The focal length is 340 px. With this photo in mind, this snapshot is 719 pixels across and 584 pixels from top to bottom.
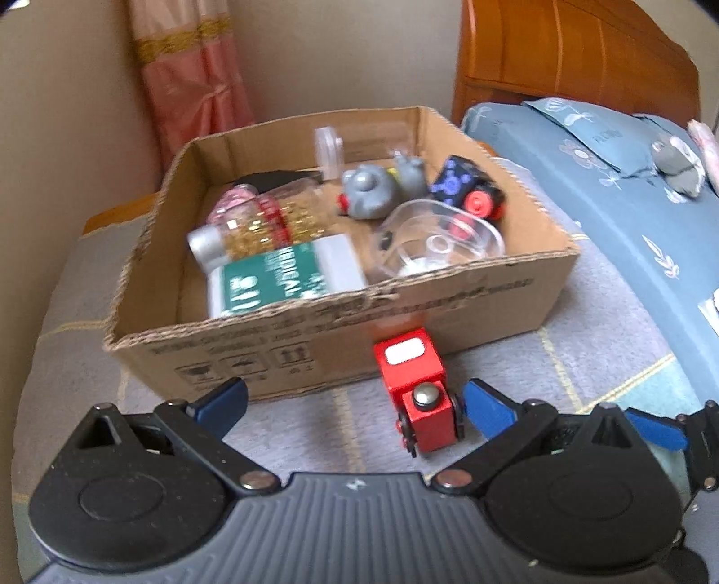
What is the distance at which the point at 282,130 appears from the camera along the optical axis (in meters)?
0.297

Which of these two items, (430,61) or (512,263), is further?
(430,61)

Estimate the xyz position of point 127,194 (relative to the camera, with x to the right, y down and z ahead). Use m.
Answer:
(-0.465, -0.218, 0.538)

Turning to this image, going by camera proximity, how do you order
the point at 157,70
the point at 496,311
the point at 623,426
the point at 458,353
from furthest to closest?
1. the point at 157,70
2. the point at 458,353
3. the point at 496,311
4. the point at 623,426

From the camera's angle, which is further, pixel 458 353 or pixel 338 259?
pixel 458 353

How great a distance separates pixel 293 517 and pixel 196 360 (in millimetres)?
115

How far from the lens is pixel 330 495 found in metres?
0.053

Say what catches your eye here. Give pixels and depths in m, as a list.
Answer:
- open cardboard box (449,310): 0.160 m
- pill bottle (252,229): 0.199 m
- red toy train (417,395): 0.138 m
- pink curtain (189,72): 0.538 m

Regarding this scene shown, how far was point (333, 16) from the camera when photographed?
74.6 cm

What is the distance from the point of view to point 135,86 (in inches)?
20.69

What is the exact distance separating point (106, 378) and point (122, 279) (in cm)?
10.1

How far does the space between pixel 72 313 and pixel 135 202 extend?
0.571ft

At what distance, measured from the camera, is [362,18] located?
765 mm

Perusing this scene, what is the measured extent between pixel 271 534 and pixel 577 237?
0.357 m

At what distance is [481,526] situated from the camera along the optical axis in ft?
0.142

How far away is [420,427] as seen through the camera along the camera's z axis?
0.464 feet

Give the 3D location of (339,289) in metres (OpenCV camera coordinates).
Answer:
(-0.008, -0.006, 0.167)

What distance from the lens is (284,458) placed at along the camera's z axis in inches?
6.61
